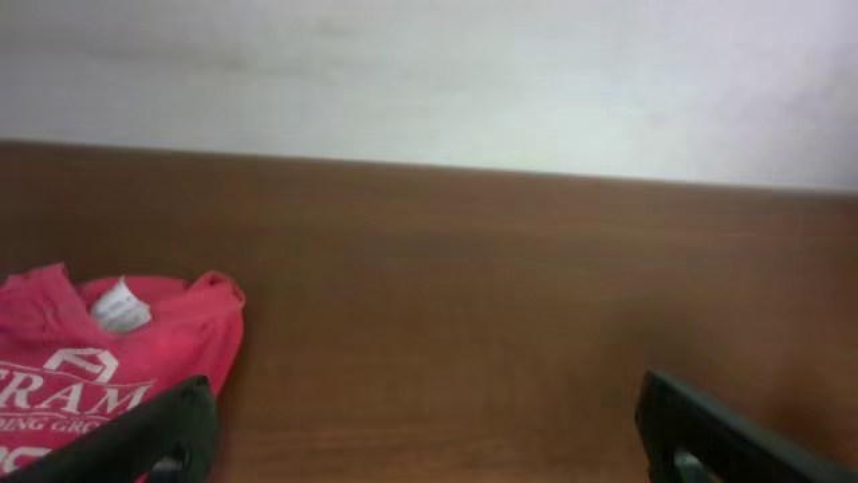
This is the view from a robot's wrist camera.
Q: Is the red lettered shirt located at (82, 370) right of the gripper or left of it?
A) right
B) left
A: B
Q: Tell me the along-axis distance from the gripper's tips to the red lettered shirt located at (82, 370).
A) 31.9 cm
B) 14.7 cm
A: B
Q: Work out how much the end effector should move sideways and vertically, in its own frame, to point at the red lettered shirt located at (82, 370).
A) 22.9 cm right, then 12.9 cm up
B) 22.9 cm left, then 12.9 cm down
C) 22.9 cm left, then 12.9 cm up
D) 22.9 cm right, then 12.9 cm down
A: B
